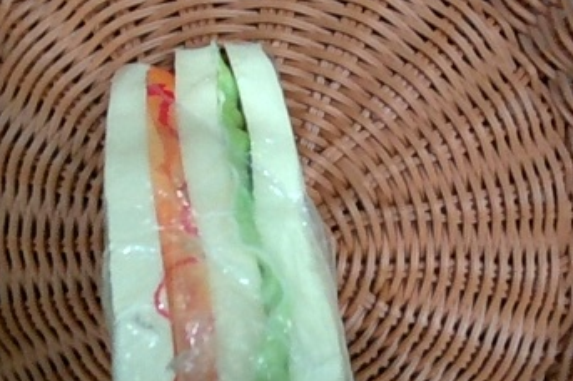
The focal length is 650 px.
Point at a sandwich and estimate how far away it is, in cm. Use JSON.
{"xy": [229, 348], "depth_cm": 13.5}
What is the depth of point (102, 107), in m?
0.210
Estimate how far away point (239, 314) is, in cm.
14.1
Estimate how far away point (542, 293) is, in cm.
21.9
